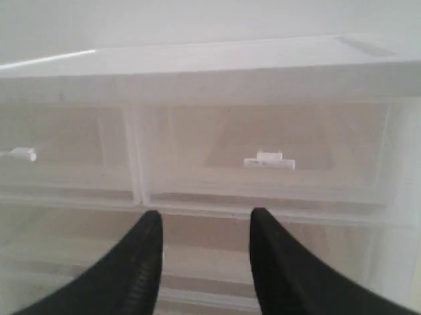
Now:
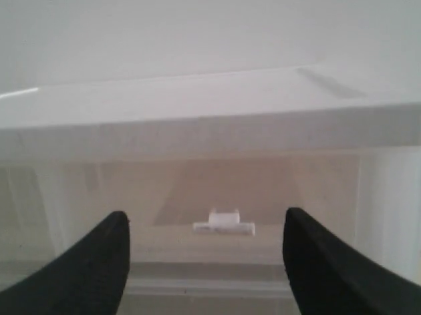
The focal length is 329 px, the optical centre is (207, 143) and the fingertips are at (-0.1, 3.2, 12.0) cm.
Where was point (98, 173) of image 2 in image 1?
[169, 115]
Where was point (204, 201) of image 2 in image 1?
[252, 143]
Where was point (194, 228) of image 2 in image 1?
[245, 162]
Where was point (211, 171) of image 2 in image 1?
[259, 118]
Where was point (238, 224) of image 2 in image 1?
[281, 160]
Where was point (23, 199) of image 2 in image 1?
[109, 136]
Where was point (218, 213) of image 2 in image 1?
[264, 152]
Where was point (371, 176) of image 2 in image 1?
[396, 122]
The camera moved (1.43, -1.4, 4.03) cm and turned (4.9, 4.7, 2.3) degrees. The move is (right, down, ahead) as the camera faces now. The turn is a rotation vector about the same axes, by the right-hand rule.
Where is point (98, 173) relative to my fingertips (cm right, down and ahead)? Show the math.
Same point in image 1: (169, 115)
Lens distortion: small
With the camera's turn undone = (169, 115) rotated by (-4.9, -4.7, -2.3) degrees = (141, 145)
Shift in x = 141 - 98 = 43 px
Pixels from centre = 141 - 207 = -66 px
Depth = (focal length · move right - pixels from centre · move ahead) / shift = (329 · 1.43 - (-66) · 4.03) / 43 = (470.47 - (-265.98)) / 43 = 736.45 / 43 = 17.1 cm
Right of the camera = (x - centre x) · depth / focal length = (98 - 207) · 17.1 / 329 = -5.7 cm
Down from the camera = (y - centre y) · depth / focal length = (173 - 143) · 17.1 / 329 = 1.6 cm
Offset = (right, down, depth) - fingertips = (-5.7, 1.6, 17.1) - (-0.1, 3.2, 12.0) = (-5.6, -1.6, 5.1) cm
If I closed now, would that point be between the fingertips? no
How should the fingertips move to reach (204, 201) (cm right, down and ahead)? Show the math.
Same point in image 1: (252, 143)
Lens distortion: small
With the camera's turn undone = (252, 143) rotated by (-4.9, -4.7, -2.3) degrees = (225, 170)
Shift in y = 170 - 201 = -31 px
Pixels from centre = 170 - 143 = 27 px
Depth = (focal length · move down - pixels from centre · move ahead) / shift = (329 · (-1.4) - 27 · 4.03) / (-31) = (-460.6 - 108.81) / (-31) = -569.41 / (-31) = 18.4 cm
Right of the camera = (x - centre x) · depth / focal length = (204 - 207) · 18.4 / 329 = -0.2 cm
Down from the camera = (y - centre y) · depth / focal length = (201 - 143) · 18.4 / 329 = 3.2 cm
Offset = (right, down, depth) - fingertips = (-0.2, 3.2, 18.4) - (-0.1, 3.2, 12.0) = (-0.1, 0.0, 6.4) cm
If I closed now, would that point be between the fingertips? no
